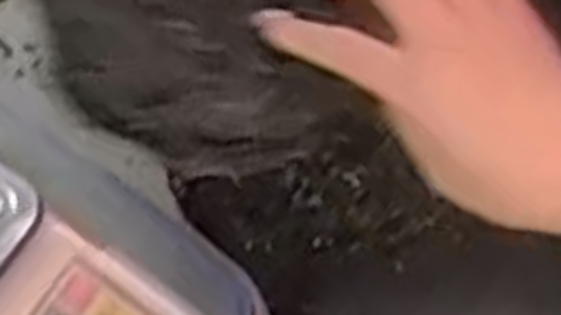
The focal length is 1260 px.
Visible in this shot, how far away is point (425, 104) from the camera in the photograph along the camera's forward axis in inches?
20.47

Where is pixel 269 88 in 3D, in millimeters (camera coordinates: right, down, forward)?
(-5, -31, 559)

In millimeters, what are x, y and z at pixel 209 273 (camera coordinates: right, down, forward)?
(-37, 61, 671)

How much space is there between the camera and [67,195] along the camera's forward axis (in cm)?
69.0

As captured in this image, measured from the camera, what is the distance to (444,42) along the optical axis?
527 millimetres

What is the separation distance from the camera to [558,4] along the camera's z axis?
68.0cm

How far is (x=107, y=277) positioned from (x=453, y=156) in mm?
165

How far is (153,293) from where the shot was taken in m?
0.578

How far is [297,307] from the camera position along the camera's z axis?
79.2 cm

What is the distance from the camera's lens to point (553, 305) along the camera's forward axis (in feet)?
2.843

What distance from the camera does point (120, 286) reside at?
570mm

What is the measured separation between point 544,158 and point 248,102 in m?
0.135

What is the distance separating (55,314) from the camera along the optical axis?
21.93 inches

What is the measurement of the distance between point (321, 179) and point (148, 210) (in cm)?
9.5

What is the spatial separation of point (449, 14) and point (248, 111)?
98mm

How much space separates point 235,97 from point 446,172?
0.332 feet

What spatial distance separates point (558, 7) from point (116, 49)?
0.825ft

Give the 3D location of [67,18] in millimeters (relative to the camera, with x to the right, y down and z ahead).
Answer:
(-98, -65, 588)
